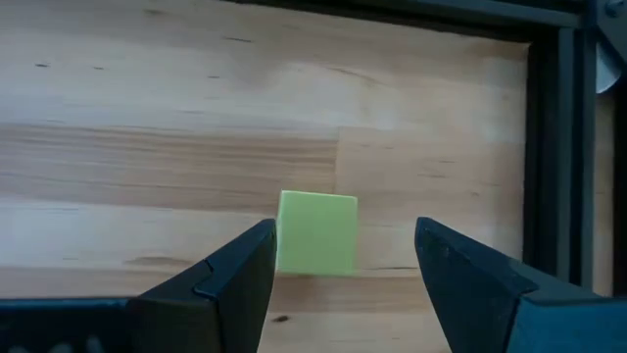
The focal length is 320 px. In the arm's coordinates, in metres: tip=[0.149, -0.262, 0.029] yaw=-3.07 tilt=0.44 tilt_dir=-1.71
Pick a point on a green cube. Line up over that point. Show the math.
Green cube: pixel (317, 232)
Where the gripper would land: (345, 228)
Gap right in the picture ≈ -0.010 m
Gap up in the picture ≈ -0.002 m
Picture right, in the arm's axes = (cos(yaw), sin(yaw)) = (cos(-3.07), sin(-3.07)) = (-0.997, -0.072)
Picture up, in the arm's axes = (-sin(yaw), cos(yaw)) = (0.072, -0.997)
Move = gap right × picture right + gap up × picture up = -0.010 × (-0.997, -0.072) + (-0.002) × (0.072, -0.997) = (0.010, 0.003) m
New position = tip + move = (0.149, -0.262) + (0.010, 0.003) = (0.159, -0.259) m
Length of the move = √(0.010² + 0.003²) = 0.010 m
Lined up before moving (within 0.02 m)? 0.010 < 0.02, so yes
